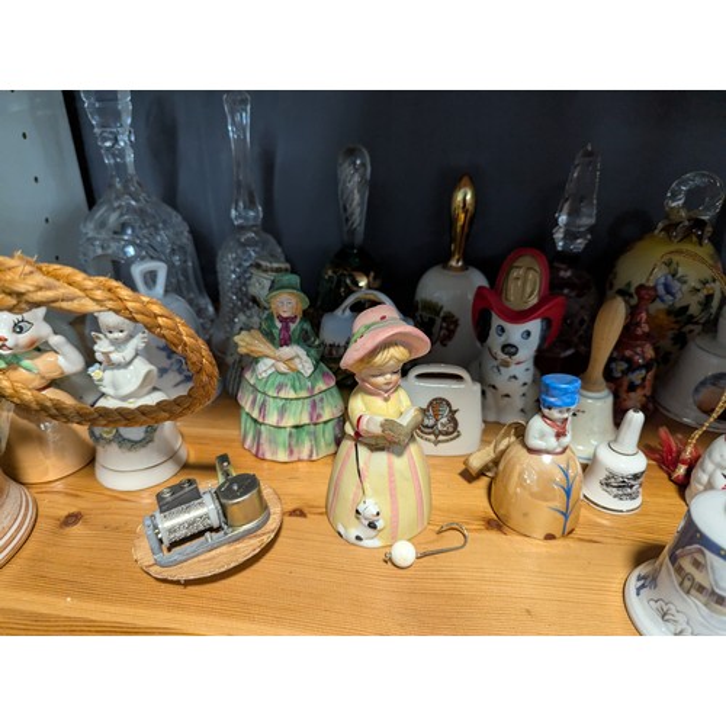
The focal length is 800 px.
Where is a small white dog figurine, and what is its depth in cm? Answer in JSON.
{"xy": [514, 336], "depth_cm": 43.9}
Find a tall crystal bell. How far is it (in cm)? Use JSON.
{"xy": [244, 243], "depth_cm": 49.4}
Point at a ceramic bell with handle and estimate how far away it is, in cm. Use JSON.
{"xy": [452, 291], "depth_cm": 47.5}
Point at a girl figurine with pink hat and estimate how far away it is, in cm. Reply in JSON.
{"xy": [381, 439], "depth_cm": 37.8}
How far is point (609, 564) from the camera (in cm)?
38.9
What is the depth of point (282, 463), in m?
0.45
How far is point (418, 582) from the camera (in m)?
0.38
